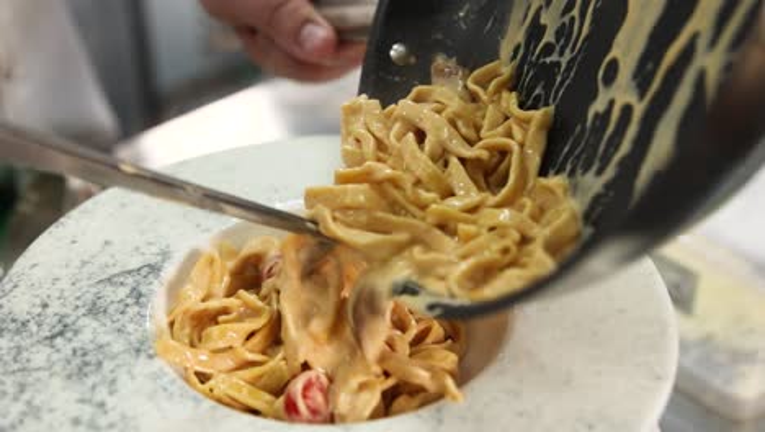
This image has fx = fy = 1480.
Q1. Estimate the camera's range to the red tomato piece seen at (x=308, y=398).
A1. 69.5 centimeters

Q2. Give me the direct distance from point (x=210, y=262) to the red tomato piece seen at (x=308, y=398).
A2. 12.4 centimeters

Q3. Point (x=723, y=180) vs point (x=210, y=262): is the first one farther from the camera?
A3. nope

